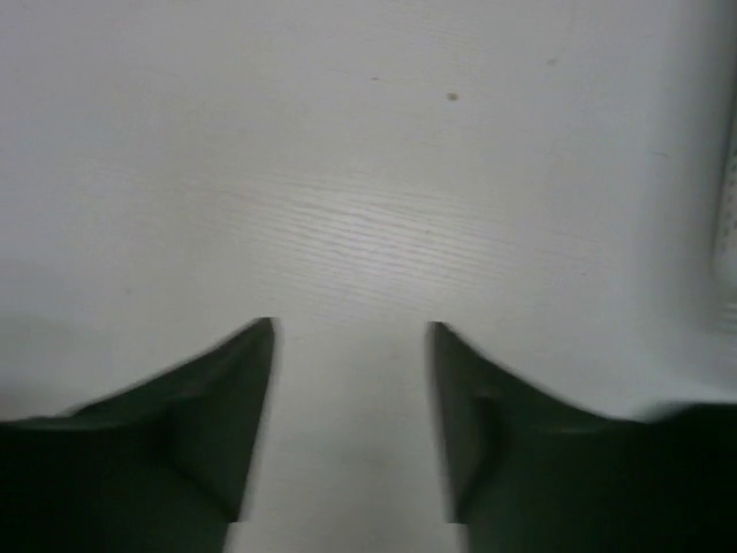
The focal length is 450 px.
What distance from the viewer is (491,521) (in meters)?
0.078

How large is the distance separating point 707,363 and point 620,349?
53 millimetres

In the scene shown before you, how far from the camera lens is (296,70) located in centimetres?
32.2

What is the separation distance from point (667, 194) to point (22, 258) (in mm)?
440

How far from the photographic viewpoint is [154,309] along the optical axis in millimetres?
299

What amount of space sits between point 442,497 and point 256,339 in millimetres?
198

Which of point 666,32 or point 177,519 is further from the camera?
point 666,32

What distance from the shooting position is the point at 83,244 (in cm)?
30.9

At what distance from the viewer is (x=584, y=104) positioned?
307 millimetres

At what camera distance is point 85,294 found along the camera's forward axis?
0.996 ft

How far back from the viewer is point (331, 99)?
0.317m

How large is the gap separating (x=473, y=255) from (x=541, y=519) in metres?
0.243

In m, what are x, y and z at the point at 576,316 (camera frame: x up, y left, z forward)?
(-0.021, -0.132, 0.285)

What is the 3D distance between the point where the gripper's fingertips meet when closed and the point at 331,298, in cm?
14.7

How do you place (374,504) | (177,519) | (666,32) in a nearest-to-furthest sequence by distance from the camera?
(177,519) < (374,504) < (666,32)

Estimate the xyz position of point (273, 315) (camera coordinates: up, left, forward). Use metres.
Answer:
(-0.021, 0.062, 0.295)

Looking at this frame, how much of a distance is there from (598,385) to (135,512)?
0.910 ft

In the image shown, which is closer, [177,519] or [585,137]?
[177,519]

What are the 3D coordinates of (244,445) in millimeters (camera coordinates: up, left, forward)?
(-42, 32, 116)

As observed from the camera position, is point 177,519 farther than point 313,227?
No

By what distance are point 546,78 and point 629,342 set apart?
18.6 centimetres

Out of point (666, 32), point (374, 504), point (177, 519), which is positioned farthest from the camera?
point (666, 32)

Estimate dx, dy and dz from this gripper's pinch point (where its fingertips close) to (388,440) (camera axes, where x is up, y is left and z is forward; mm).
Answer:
(-81, -19, 129)

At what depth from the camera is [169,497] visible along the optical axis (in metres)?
0.073

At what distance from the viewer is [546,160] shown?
0.302 meters

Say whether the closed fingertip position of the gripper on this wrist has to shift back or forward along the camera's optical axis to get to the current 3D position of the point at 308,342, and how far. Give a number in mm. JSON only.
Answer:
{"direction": "forward", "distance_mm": 141}

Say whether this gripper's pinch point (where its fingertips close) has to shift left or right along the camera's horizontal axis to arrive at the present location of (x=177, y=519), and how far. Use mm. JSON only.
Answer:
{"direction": "left", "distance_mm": 27}
